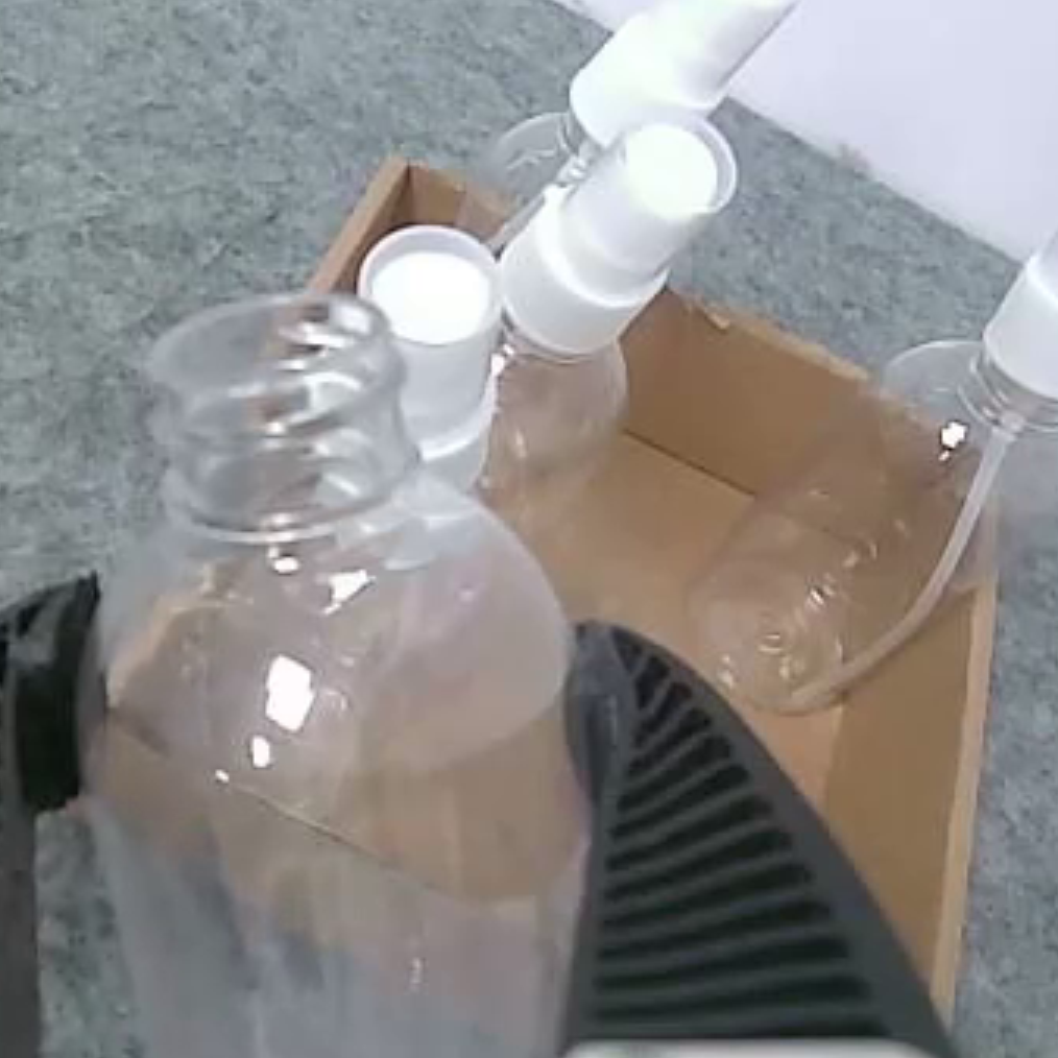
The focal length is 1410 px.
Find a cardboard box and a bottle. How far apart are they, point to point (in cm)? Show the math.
Cardboard box: at (727, 399), depth ≈ 32.8 cm
Bottle: at (950, 461), depth ≈ 26.3 cm
Difference across the image ≈ 2.6 cm
Depth difference = 32.8 - 26.3 = 6.5 cm
Total distance = √(difference across the image² + depth difference²) = √(2.6² + 6.5²) = 7.0 cm
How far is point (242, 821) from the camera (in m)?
0.12
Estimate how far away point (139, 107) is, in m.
0.37
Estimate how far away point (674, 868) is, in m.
0.10
